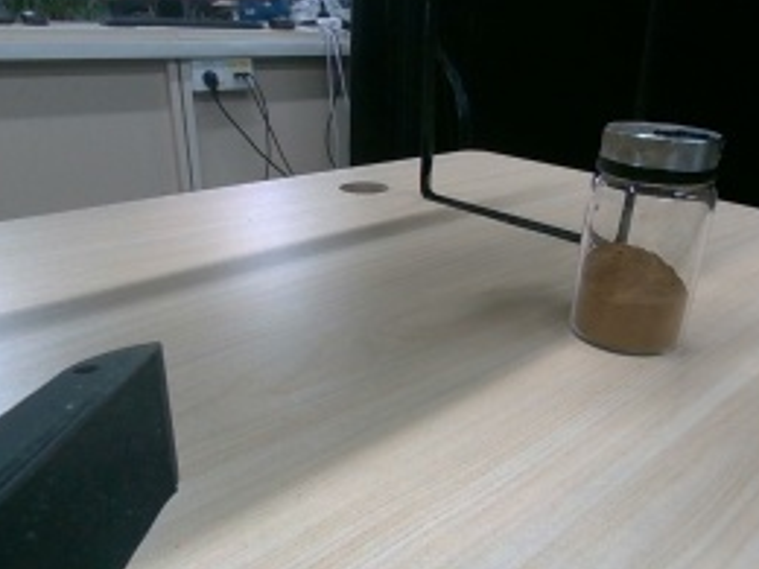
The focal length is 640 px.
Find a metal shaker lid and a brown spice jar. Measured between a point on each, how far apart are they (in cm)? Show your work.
Metal shaker lid: pixel (643, 147), depth ≈ 28.1 cm
Brown spice jar: pixel (632, 296), depth ≈ 31.0 cm
Offset across the image ≈ 6.5 cm
Depth offset = 31.0 - 28.1 = 2.9 cm
Distance = √(offset across the image² + depth offset²) = √(6.5² + 2.9²) = 7.1 cm
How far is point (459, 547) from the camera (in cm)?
19.9
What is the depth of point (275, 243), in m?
0.464
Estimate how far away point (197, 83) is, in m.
1.652
